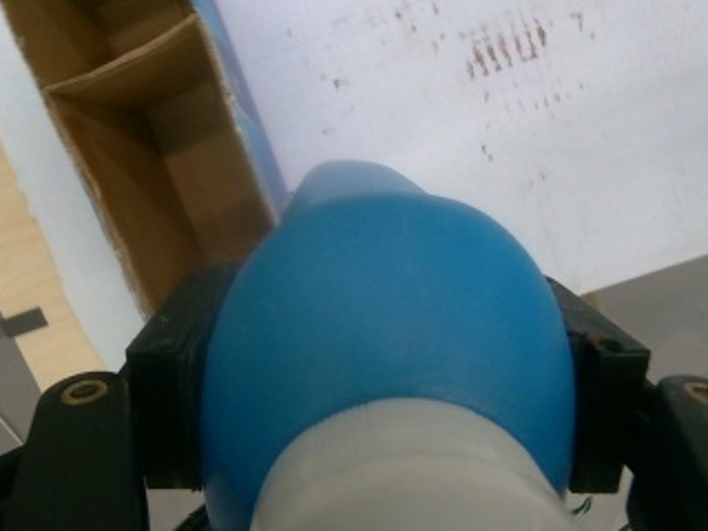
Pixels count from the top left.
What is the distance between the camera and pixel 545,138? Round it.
Roughly 18 in
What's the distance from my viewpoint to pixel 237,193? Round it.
Roughly 17 in
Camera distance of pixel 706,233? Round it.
Roughly 19 in
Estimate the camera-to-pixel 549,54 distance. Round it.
Roughly 18 in
